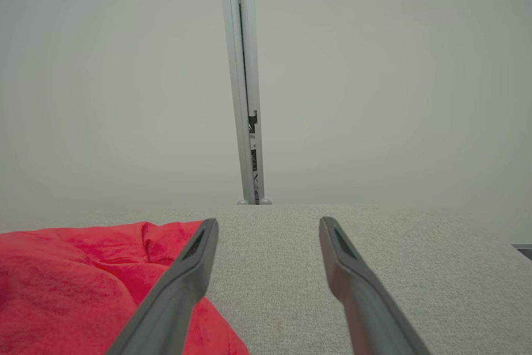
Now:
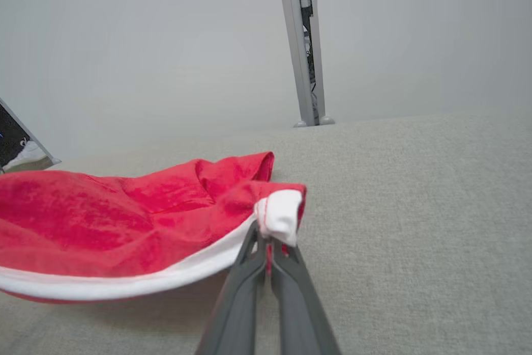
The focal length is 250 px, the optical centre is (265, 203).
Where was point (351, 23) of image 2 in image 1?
[285, 132]
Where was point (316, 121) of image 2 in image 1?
[257, 202]
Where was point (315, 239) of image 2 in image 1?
[240, 292]
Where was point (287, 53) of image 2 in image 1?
[235, 146]
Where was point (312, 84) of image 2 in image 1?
[254, 171]
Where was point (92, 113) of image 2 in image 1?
[35, 169]
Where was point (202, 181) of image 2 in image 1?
[146, 241]
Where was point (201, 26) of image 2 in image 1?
[165, 115]
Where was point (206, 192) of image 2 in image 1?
[145, 252]
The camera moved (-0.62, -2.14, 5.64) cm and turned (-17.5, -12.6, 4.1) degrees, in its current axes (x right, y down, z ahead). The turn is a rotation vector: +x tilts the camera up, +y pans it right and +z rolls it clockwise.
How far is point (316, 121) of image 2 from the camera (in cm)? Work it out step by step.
In image 1: (257, 202)
Lens distortion: small
Corrected for the turn = (257, 202) rotated by (17.5, 12.6, -4.1) degrees = (311, 121)
Disparity in x = 311 − 316 = -5 px, too small to triangulate
Estimated depth ≈ 68.0 cm
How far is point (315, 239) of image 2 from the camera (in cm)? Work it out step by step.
In image 1: (240, 292)
Lens distortion: small
Corrected for the turn = (240, 292) rotated by (17.5, 12.6, -4.1) degrees = (299, 212)
Disparity in y = 212 − 239 = -27 px
Pixels from centre = 212 − 203 = 9 px
Depth = (focal length × move down − pixels from centre × move ahead) ÷ disparity = (250 × (-2.14) − 9 × 5.64) ÷ (-27) = (-535 − 50.76) ÷ (-27) = -585.76 ÷ (-27) = 21.7 cm
